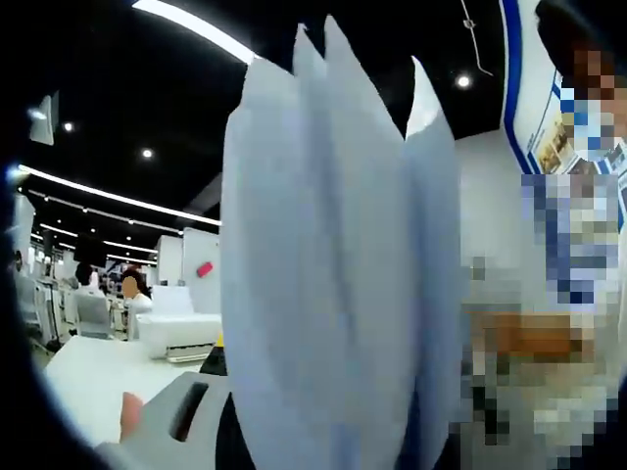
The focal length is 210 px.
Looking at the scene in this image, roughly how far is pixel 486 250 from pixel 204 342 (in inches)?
99.17

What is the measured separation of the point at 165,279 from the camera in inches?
157.24

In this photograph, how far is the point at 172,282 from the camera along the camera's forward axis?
164.32 inches

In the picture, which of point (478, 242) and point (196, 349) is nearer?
point (196, 349)

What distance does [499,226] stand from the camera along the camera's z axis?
171.0 cm

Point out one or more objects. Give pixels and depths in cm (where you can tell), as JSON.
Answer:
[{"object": "white table", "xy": [82, 387]}, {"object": "white printer", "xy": [176, 329], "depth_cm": 55.5}]

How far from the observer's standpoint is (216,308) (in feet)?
3.480

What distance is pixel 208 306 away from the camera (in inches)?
39.99

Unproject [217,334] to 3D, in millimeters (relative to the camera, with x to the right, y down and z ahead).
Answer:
(-473, 410, 717)

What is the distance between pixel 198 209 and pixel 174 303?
368.4 cm

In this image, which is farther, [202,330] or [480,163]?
[480,163]

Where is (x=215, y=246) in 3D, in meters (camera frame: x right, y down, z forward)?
(-0.726, 0.054, 1.171)

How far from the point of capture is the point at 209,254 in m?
1.116

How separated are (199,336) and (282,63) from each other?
7.474 ft

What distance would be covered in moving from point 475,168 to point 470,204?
475 millimetres

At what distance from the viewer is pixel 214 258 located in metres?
1.144

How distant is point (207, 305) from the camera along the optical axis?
1.014 m

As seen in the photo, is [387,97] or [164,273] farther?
[164,273]
